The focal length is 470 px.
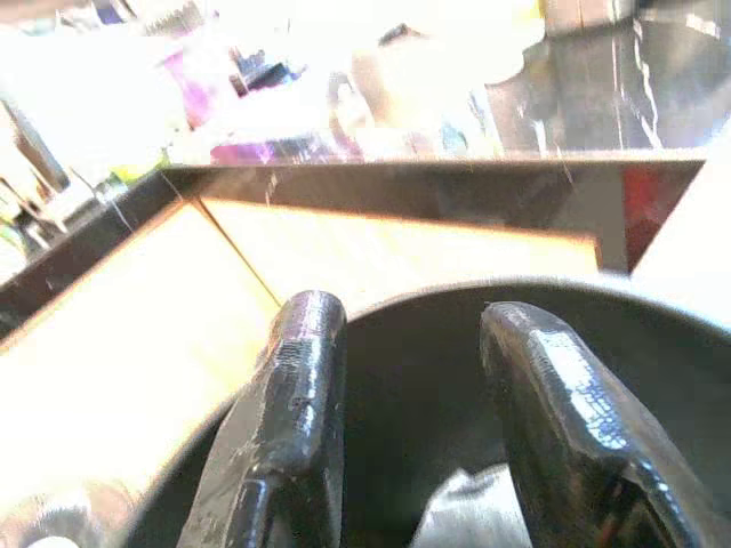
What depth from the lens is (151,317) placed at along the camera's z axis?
103.5 cm

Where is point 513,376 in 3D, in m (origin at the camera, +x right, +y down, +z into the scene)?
(0.025, 0.018, 0.080)

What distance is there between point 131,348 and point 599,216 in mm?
964

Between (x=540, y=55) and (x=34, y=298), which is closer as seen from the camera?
(x=540, y=55)

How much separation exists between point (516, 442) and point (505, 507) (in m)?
0.240

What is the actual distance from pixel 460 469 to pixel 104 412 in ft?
3.130

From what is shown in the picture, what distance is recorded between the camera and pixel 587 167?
1.333 ft

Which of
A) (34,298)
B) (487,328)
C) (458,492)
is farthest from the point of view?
(34,298)

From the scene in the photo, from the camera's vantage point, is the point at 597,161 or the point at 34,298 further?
the point at 34,298

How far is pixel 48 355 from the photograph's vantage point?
0.929 metres

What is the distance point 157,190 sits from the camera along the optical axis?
1031mm

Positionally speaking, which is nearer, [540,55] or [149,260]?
[540,55]

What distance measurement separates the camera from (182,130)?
116.1 cm

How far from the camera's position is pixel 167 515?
0.227m

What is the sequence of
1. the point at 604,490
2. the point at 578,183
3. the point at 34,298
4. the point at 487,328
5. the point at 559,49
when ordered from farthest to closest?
1. the point at 34,298
2. the point at 559,49
3. the point at 578,183
4. the point at 487,328
5. the point at 604,490

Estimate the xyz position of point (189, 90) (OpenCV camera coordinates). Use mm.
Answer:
(-432, -437, 1121)

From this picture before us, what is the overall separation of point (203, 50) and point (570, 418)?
1.277 metres

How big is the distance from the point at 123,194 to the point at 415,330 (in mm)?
932

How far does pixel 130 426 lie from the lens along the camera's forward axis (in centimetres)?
104.1

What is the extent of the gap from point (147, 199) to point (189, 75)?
33.0 centimetres

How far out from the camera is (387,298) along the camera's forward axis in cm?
25.0

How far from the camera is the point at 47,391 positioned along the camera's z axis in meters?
0.936

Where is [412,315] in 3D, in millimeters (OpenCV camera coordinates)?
(24, 23, 249)
